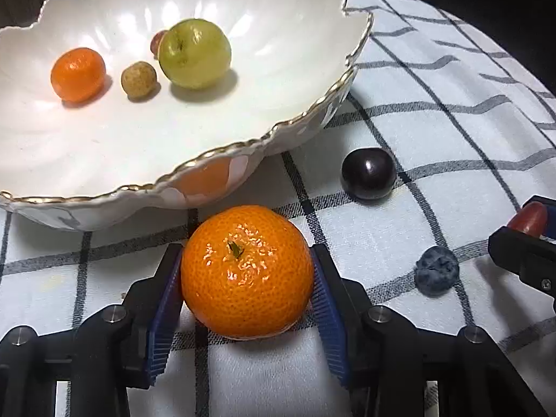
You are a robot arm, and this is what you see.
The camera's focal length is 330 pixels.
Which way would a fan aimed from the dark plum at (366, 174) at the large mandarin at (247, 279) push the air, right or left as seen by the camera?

left

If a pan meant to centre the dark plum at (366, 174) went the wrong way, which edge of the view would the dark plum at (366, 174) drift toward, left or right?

right

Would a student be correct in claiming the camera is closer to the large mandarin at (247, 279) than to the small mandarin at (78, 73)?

yes

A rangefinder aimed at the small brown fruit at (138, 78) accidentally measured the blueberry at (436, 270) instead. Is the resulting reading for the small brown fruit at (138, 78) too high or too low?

too low

